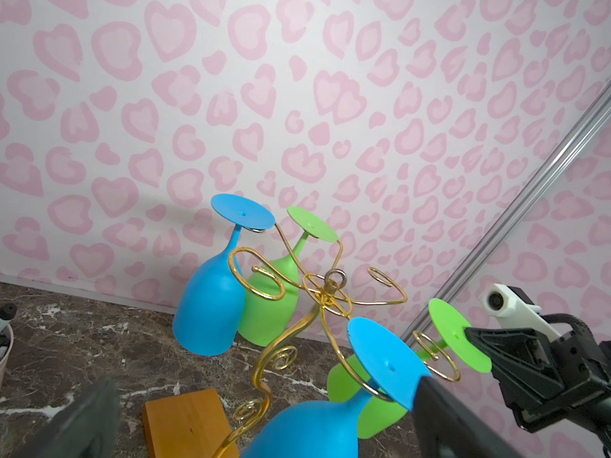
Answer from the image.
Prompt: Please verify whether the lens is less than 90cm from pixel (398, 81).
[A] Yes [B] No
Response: [A]

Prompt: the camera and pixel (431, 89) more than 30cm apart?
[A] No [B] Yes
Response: [B]

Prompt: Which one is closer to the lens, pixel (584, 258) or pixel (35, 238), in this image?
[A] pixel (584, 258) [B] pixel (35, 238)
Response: [B]

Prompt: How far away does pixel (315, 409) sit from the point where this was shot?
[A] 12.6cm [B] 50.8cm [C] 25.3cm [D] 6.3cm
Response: [C]

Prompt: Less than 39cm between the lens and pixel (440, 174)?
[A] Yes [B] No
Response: [B]

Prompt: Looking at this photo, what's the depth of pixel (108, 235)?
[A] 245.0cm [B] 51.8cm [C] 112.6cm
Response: [B]

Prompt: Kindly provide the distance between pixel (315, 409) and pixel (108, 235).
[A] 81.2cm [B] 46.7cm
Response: [B]

